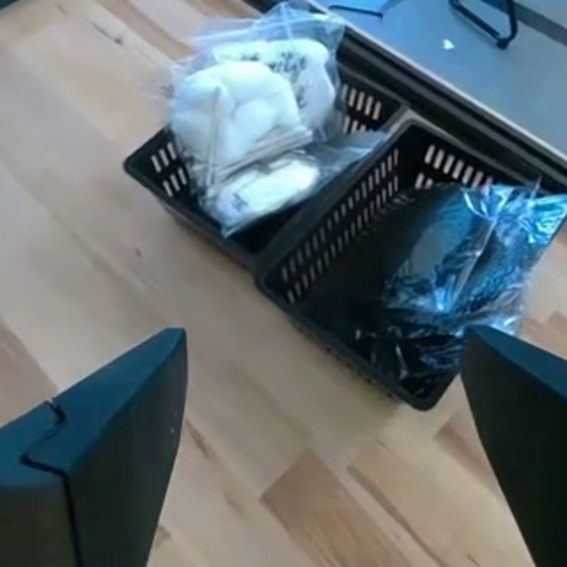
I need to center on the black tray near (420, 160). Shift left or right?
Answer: Right.
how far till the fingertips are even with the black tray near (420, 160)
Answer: About 28 centimeters.
